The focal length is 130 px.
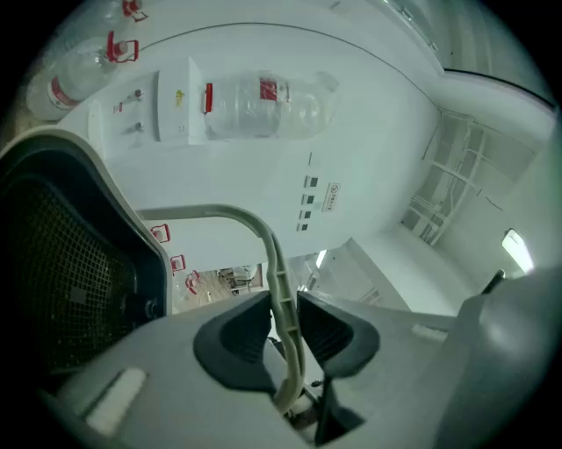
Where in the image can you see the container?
[70, 263]

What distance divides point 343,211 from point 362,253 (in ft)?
1.734

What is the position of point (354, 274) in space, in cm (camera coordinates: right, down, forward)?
(157.9, 109.1, 262.3)

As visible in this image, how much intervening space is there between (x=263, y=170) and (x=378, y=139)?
84.3cm

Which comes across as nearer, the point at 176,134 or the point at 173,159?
the point at 176,134

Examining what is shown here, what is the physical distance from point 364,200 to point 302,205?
1.977 ft

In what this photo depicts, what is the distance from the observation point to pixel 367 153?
77.2 cm

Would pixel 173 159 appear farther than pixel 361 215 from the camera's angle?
No

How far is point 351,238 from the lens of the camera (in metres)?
1.344

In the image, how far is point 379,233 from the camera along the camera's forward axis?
145.3 cm

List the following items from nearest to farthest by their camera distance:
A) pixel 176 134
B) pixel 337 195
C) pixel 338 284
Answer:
1. pixel 176 134
2. pixel 337 195
3. pixel 338 284

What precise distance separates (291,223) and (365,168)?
27.67 inches

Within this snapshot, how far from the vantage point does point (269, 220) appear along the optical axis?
92.5 cm

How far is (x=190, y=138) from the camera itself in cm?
30.7

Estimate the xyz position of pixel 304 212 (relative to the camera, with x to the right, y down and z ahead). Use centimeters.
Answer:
(15.8, -9.0, 96.2)

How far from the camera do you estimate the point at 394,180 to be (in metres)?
0.996

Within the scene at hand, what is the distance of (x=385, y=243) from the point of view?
4.331ft

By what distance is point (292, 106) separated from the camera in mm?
355
